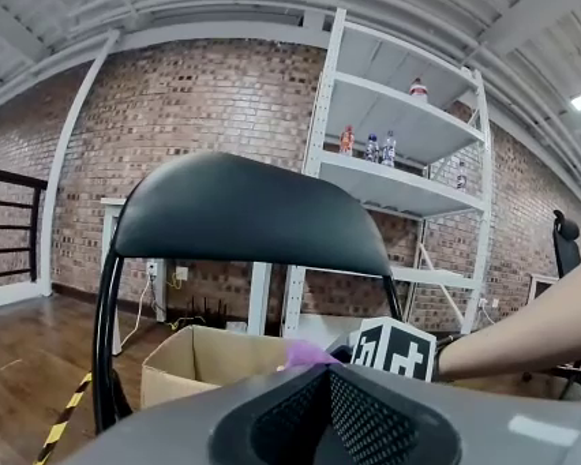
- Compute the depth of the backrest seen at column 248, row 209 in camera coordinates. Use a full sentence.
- Along the camera's viewing axis, the backrest seen at column 248, row 209 is 30 centimetres out.
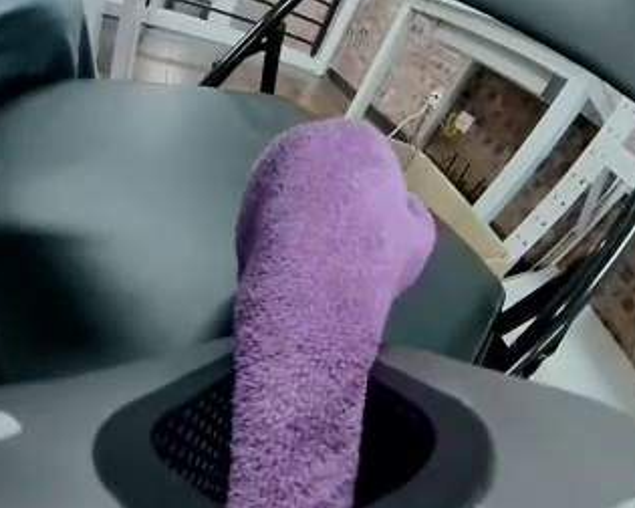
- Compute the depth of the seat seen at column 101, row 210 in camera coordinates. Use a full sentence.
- Along the camera's viewing axis, the seat seen at column 101, row 210 is 15 centimetres out.
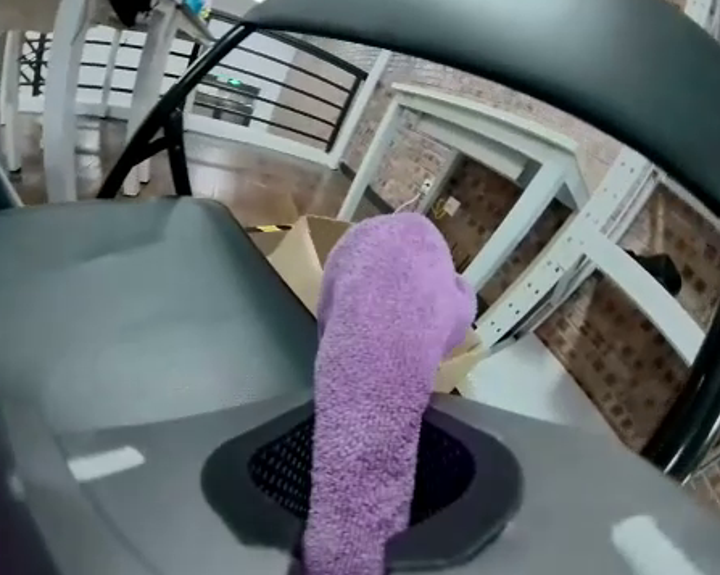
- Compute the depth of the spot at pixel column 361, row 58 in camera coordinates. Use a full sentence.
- Along the camera's viewing axis, the spot at pixel column 361, row 58 is 207 centimetres out.
